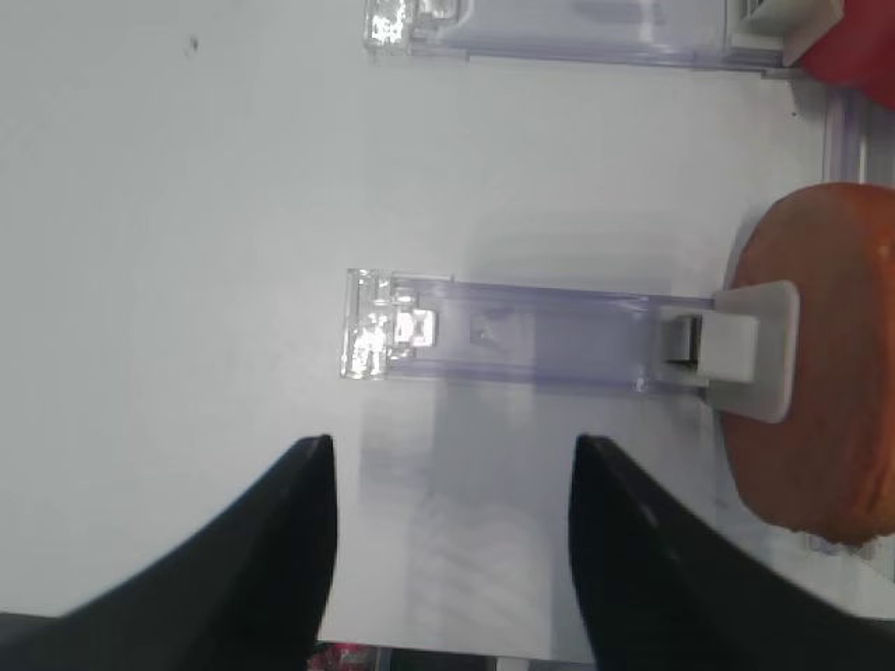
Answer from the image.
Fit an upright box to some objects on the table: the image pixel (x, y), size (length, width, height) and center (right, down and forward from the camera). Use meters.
clear plastic slider: [736, 348], [0.127, 0.038, 0.059], [0.027, 0.000, 0.211] m

